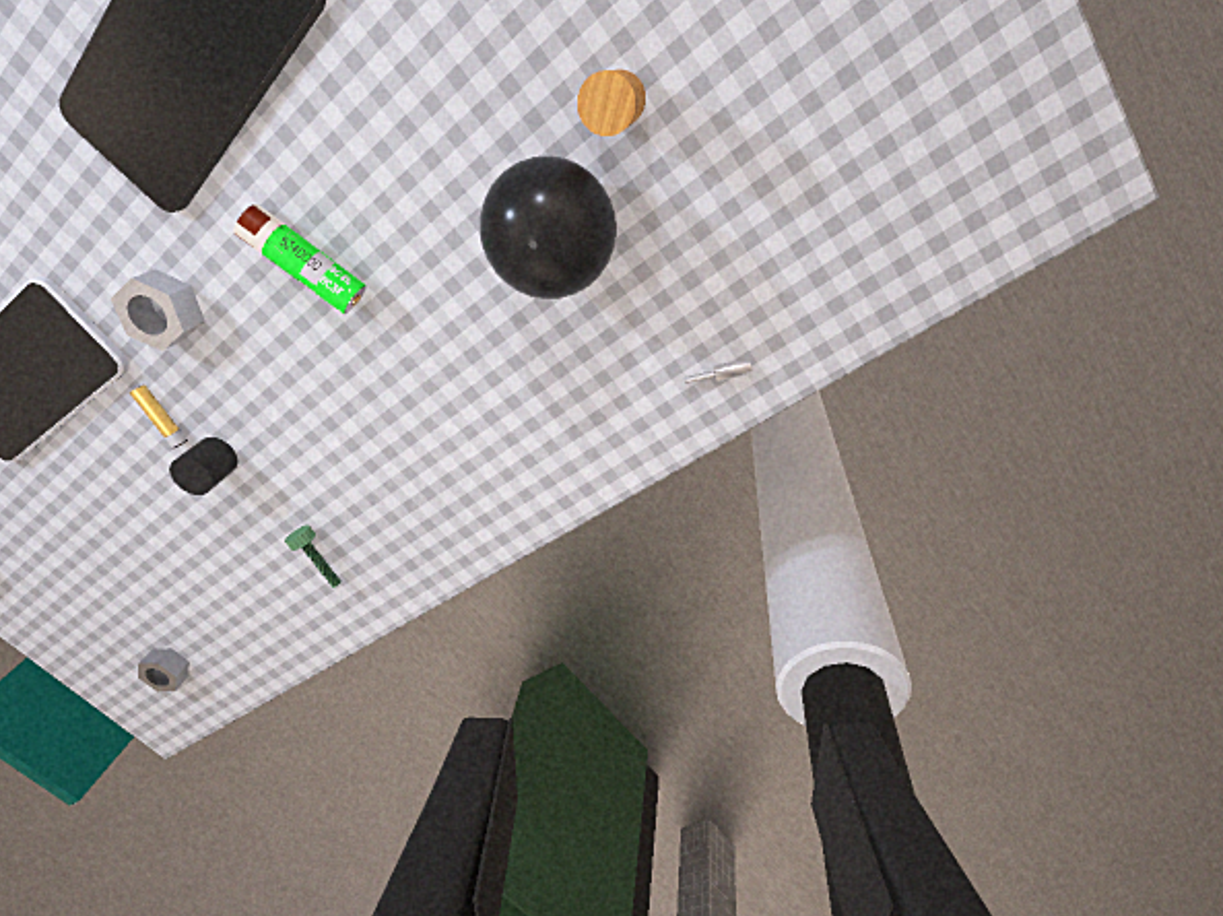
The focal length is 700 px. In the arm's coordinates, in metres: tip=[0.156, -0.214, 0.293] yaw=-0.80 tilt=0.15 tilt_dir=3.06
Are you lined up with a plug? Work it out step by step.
Plug: pixel (722, 372)
Spot straight below the gripper: (697, 313)
Gap right in the picture ≈ 0.017 m
Gap up in the picture ≈ -0.030 m
Picture right, in the arm's axes = (cos(yaw), sin(yaw)) = (cos(-0.80), sin(-0.80)) = (0.697, -0.717)
Picture up, in the arm's axes = (-sin(yaw), cos(yaw)) = (0.717, 0.697)
Move = gap right * picture right + gap up * picture up = 0.017 * (0.697, -0.717) + (-0.030) * (0.717, 0.697) = (-0.010, -0.033) m
Target = tip + move = (0.156, -0.214) + (-0.010, -0.033) = (0.146, -0.247) m
Distance to move = sqrt((-0.010)^2 + (-0.033)^2) = 0.034 m
Lined up (within 0.02 m)? 0.034 >= 0.02, so no
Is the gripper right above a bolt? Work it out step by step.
Bolt: pixel (306, 539)
Spot straight below the gripper: (697, 313)
Gap right in the picture ≈ -0.260 m
Gap up in the picture ≈ -0.169 m
Picture right, in the arm's axes = (cos(yaw), sin(yaw)) = (cos(-0.80), sin(-0.80)) = (0.697, -0.717)
Picture up, in the arm's axes = (-sin(yaw), cos(yaw)) = (0.717, 0.697)
Move = gap right * picture right + gap up * picture up = -0.260 * (0.697, -0.717) + (-0.169) * (0.717, 0.697) = (-0.302, 0.069) m
Target = tip + move = (0.156, -0.214) + (-0.302, 0.069) = (-0.146, -0.145) m
Distance to move = sqrt((-0.302)^2 + 0.069^2) = 0.310 m
Lined up (within 0.02 m)? 0.310 >= 0.02, so no
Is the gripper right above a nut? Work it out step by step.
Nut: pixel (149, 318)
Spot straight below the gripper: (697, 313)
Gap right in the picture ≈ -0.330 m
Gap up in the picture ≈ -0.014 m
Picture right, in the arm's axes = (cos(yaw), sin(yaw)) = (cos(-0.80), sin(-0.80)) = (0.697, -0.717)
Picture up, in the arm's axes = (-sin(yaw), cos(yaw)) = (0.717, 0.697)
Move = gap right * picture right + gap up * picture up = -0.330 * (0.697, -0.717) + (-0.014) * (0.717, 0.697) = (-0.240, 0.227) m
Target = tip + move = (0.156, -0.214) + (-0.240, 0.227) = (-0.084, 0.013) m
Distance to move = sqrt((-0.240)^2 + 0.227^2) = 0.330 m
Lined up (within 0.02 m)? 0.330 >= 0.02, so no
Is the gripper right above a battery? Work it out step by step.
Battery: pixel (300, 258)
Spot straight below the gripper: (697, 313)
Gap right in the picture ≈ -0.216 m
Gap up in the picture ≈ 0.029 m
Picture right, in the arm's axes = (cos(yaw), sin(yaw)) = (cos(-0.80), sin(-0.80)) = (0.697, -0.717)
Picture up, in the arm's axes = (-sin(yaw), cos(yaw)) = (0.717, 0.697)
Move = gap right * picture right + gap up * picture up = -0.216 * (0.697, -0.717) + 0.029 * (0.717, 0.697) = (-0.130, 0.175) m
Target = tip + move = (0.156, -0.214) + (-0.130, 0.175) = (0.026, -0.039) m
Distance to move = sqrt((-0.130)^2 + 0.175^2) = 0.218 m
Lined up (within 0.02 m)? 0.218 >= 0.02, so no
